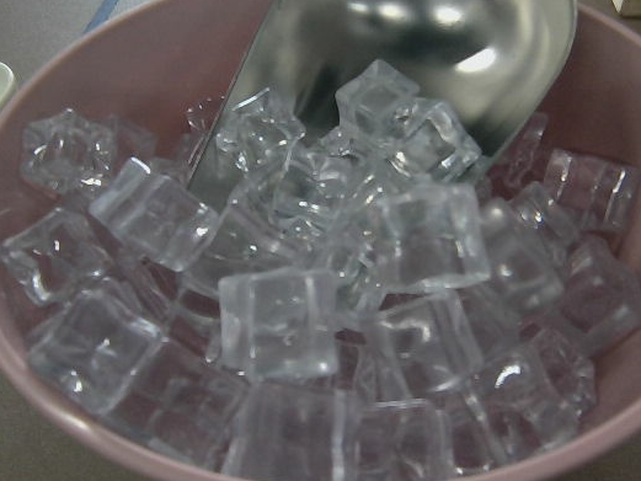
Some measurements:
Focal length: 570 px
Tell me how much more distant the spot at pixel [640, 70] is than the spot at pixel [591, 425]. 2.5 in
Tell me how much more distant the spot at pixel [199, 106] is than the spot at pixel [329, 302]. 3.8 in
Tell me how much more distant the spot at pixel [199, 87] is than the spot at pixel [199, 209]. 2.8 in
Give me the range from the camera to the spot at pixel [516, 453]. 4.5 in
